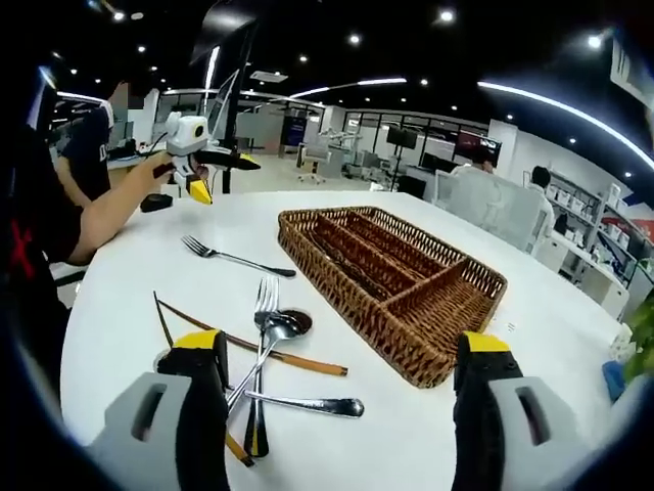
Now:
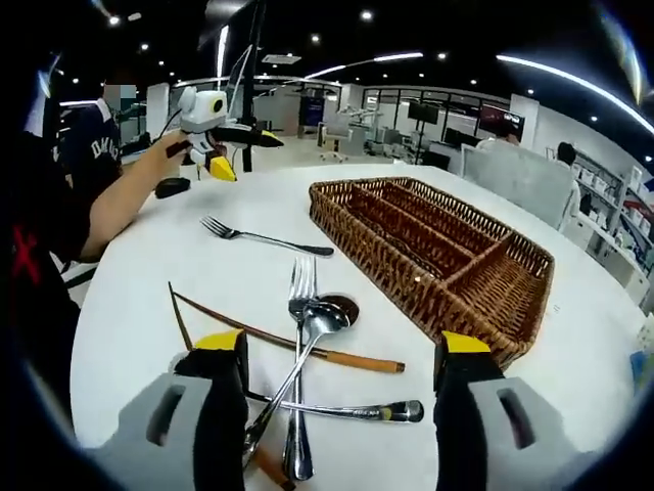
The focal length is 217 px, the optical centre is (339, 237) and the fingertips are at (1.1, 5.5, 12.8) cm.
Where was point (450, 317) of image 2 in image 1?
[388, 332]
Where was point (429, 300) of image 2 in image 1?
[370, 317]
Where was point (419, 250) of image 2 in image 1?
[372, 274]
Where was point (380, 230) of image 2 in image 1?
[340, 256]
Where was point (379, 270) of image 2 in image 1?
[332, 291]
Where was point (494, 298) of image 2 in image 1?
[441, 317]
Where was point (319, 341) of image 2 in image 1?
[277, 346]
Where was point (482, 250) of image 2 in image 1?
[431, 274]
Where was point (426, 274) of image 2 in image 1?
[367, 295]
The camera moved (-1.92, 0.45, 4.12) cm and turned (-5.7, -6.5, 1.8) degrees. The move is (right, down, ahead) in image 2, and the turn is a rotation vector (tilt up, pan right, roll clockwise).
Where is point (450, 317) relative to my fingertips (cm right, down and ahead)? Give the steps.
Match in image 1: (388, 332)
Lens distortion: too large to triangulate
Estimated depth ≈ 14.8 cm
Right of the camera ≈ 8.8 cm
Down from the camera ≈ 6.4 cm
Offset = (right, down, depth) - fingertips = (8.8, 6.4, 14.8) - (1.1, 5.5, 12.8) = (7.7, 0.9, 2.0) cm
Between the fingers? no
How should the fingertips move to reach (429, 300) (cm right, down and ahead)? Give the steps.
Match in image 1: (370, 317)
Lens distortion: too large to triangulate
Estimated depth ≈ 16.5 cm
Right of the camera ≈ 7.6 cm
Down from the camera ≈ 5.3 cm
Offset = (right, down, depth) - fingertips = (7.6, 5.3, 16.5) - (1.1, 5.5, 12.8) = (6.5, -0.2, 3.7) cm
Between the fingers? no
